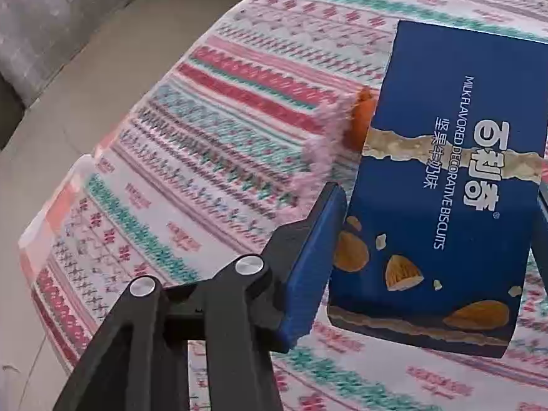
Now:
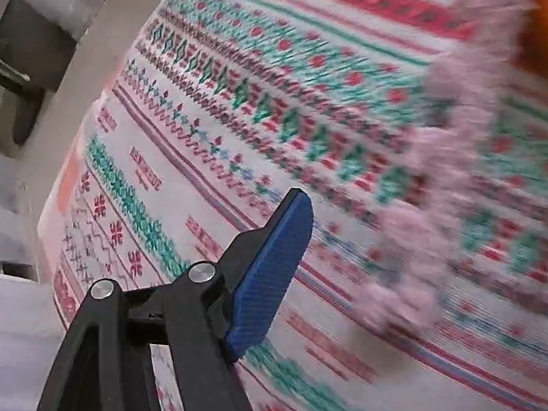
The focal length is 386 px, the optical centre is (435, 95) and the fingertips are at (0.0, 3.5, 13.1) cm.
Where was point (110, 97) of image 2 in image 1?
[107, 151]
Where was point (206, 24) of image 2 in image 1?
[182, 115]
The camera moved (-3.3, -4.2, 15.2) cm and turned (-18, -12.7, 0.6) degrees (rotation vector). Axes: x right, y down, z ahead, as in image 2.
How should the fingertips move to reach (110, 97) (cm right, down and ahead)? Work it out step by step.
Same point in image 1: (107, 151)
Lens distortion: too large to triangulate
Estimated depth ≈ 19.6 cm
Right of the camera ≈ -22.4 cm
Down from the camera ≈ 0.1 cm
Offset = (right, down, depth) - fingertips = (-22.4, 0.1, 19.6) - (0.0, 3.5, 13.1) = (-22.4, -3.4, 6.5) cm
Between the fingers? no
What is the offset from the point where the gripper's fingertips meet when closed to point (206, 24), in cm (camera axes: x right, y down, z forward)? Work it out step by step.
Same point in image 1: (182, 115)
Lens distortion: too large to triangulate
Estimated depth ≈ 19.7 cm
Right of the camera ≈ -13.5 cm
Down from the camera ≈ -4.2 cm
Offset = (right, down, depth) - fingertips = (-13.5, -4.2, 19.7) - (0.0, 3.5, 13.1) = (-13.5, -7.7, 6.6) cm
Between the fingers? no
